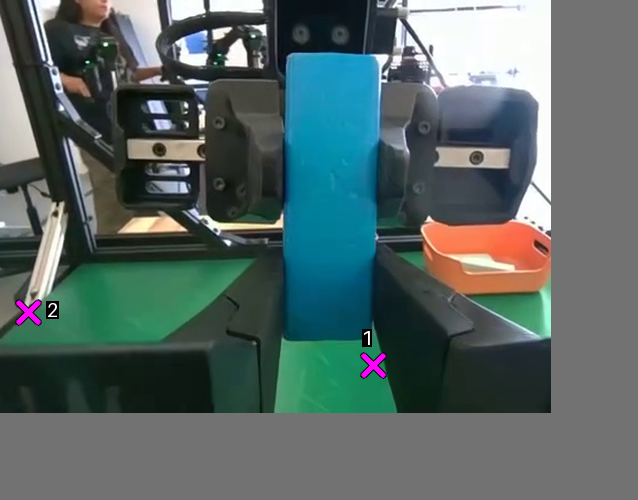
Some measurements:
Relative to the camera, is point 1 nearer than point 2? Yes
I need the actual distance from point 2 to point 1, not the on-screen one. Approximately 430 mm
